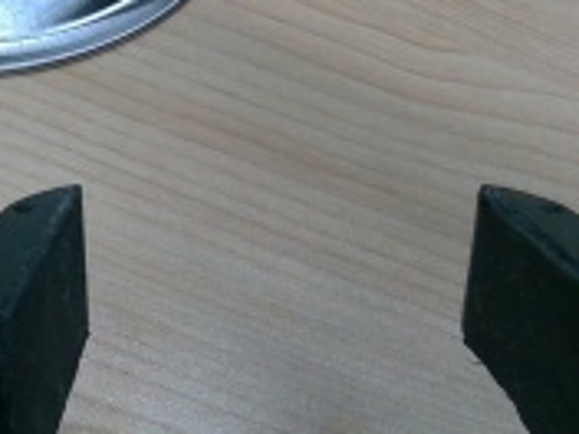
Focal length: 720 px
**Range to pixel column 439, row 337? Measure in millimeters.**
154

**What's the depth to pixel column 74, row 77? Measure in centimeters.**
17.3

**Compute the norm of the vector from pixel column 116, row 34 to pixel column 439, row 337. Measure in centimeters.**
10.6

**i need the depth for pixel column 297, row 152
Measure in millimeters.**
171

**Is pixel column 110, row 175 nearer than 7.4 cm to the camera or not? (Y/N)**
N

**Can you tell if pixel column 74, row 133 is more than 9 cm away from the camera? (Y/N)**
Y

